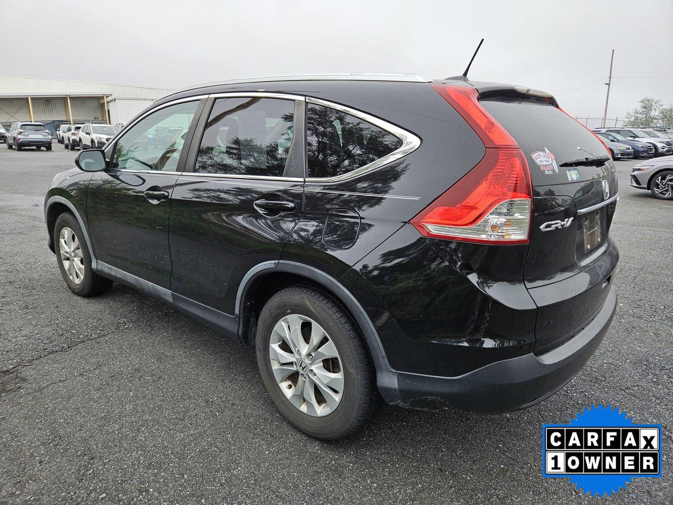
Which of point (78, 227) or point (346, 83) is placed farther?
point (78, 227)

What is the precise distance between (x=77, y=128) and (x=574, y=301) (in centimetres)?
3589

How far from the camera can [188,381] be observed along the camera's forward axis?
2.96m

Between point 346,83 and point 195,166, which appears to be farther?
point 195,166

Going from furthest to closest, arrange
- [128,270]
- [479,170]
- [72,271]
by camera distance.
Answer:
[72,271] > [128,270] > [479,170]

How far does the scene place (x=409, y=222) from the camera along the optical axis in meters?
1.91

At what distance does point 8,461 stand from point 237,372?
1.27 metres

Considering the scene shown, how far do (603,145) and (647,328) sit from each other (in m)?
1.94

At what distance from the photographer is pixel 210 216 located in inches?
106

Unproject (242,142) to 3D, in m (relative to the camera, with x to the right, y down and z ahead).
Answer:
(-0.54, -0.64, 2.70)

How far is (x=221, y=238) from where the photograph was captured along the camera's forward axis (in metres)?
2.65

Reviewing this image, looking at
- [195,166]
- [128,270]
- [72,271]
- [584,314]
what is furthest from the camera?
[72,271]

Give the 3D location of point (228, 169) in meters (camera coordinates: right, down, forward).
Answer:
(-0.63, -0.48, 2.71)

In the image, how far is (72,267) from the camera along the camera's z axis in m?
4.27

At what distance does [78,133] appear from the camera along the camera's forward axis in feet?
99.0

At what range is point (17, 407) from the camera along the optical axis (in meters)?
2.65

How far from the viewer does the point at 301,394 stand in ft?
8.00

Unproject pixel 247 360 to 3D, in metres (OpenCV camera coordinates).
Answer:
(-0.63, 0.75, 3.26)

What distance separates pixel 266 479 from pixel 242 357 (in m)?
1.23

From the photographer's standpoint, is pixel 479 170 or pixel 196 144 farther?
pixel 196 144

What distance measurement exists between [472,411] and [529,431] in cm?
81

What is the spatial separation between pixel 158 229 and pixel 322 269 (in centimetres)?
147

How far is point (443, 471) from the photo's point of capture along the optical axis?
223 centimetres
